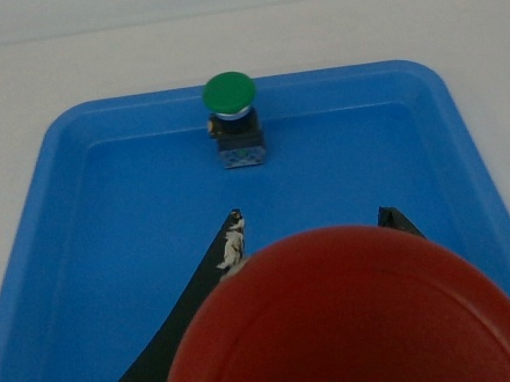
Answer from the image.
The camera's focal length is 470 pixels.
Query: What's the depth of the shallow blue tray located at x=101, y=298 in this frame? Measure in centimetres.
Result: About 31.9 centimetres from the camera.
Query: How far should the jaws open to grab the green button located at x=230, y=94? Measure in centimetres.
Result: I'd say 3.7 centimetres.
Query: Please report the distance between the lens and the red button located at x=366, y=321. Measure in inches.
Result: Looks like 2.5 inches.
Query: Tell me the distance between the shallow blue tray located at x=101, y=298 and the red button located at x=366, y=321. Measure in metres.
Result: 0.302 metres
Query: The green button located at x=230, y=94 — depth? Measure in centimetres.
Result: 32.8 centimetres or so.
